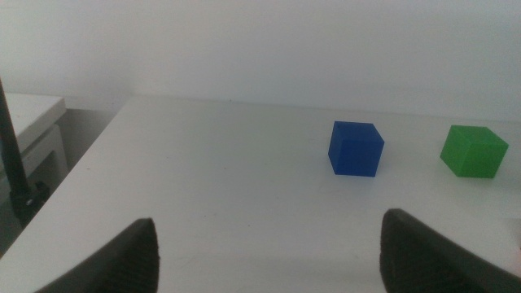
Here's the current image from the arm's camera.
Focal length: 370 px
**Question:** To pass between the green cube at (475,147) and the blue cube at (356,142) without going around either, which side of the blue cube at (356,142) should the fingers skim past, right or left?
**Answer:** Right

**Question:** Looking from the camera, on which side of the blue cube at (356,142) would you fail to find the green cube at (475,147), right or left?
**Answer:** Left

